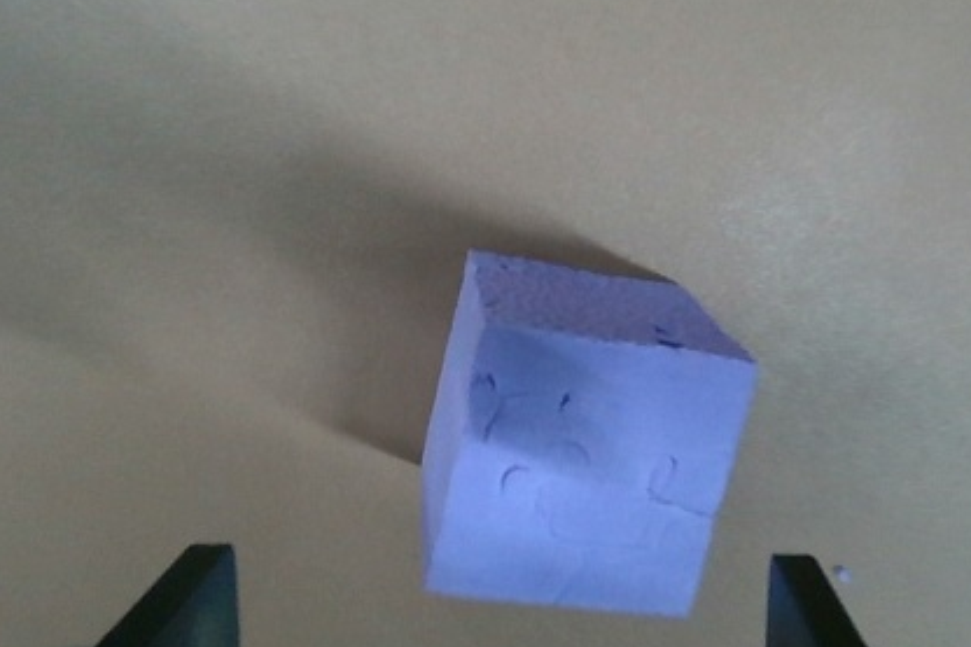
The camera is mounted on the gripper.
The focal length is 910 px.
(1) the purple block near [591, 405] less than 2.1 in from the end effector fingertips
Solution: yep
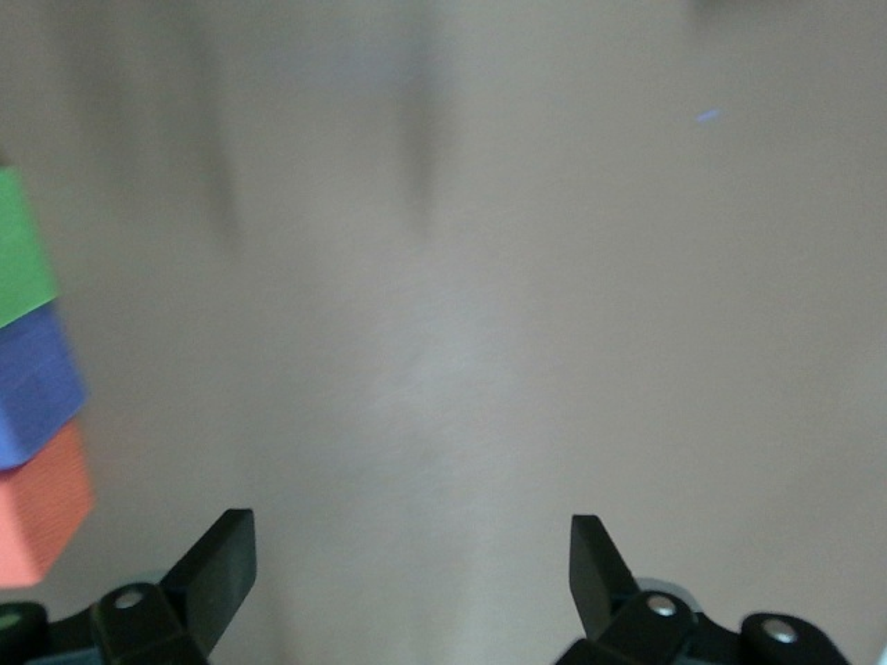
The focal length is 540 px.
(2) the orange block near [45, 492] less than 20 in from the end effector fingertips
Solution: yep
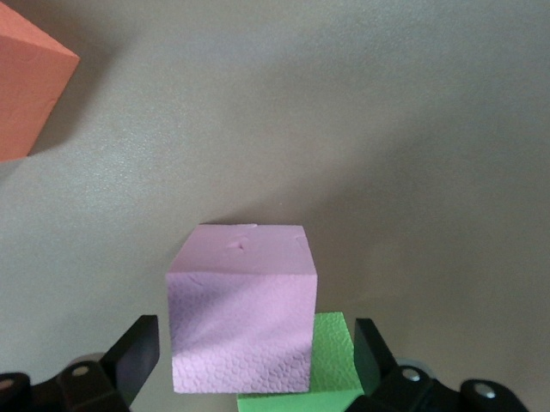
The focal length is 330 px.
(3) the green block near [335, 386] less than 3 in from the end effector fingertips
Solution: yep
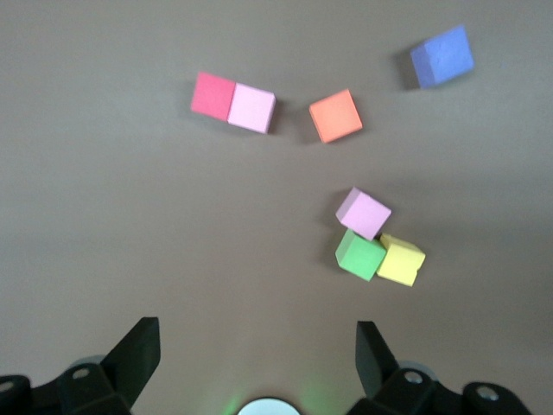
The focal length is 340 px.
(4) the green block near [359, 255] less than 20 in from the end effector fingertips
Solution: yep
